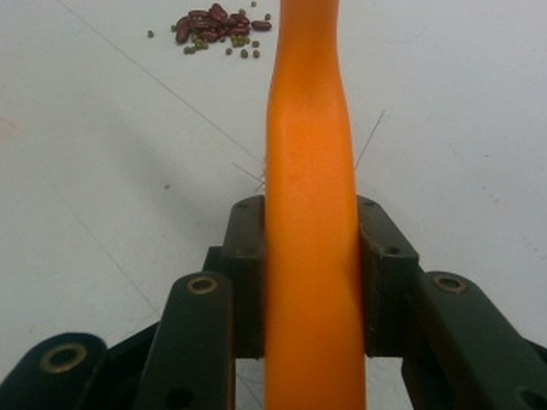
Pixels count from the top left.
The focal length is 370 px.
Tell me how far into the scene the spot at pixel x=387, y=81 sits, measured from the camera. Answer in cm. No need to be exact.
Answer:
25 cm
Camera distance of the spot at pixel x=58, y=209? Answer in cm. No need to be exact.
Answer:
19 cm
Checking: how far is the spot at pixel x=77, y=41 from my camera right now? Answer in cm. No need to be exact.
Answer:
26 cm
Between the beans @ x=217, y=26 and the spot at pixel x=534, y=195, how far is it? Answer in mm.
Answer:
228 mm
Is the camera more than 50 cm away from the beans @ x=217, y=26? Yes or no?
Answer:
No
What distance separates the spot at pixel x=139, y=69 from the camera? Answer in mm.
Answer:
250 mm
